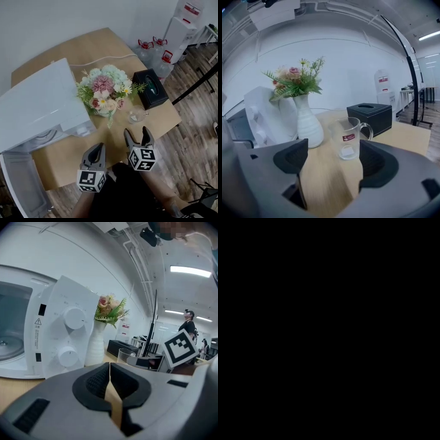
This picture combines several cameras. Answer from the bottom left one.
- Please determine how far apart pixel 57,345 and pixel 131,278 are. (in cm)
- 283.5 cm
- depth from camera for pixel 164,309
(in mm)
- 3530 mm
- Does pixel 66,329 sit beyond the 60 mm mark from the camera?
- Yes
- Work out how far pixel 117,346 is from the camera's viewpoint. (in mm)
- 452 mm
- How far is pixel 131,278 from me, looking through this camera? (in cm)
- 191.3 cm
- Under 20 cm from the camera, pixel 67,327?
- Yes
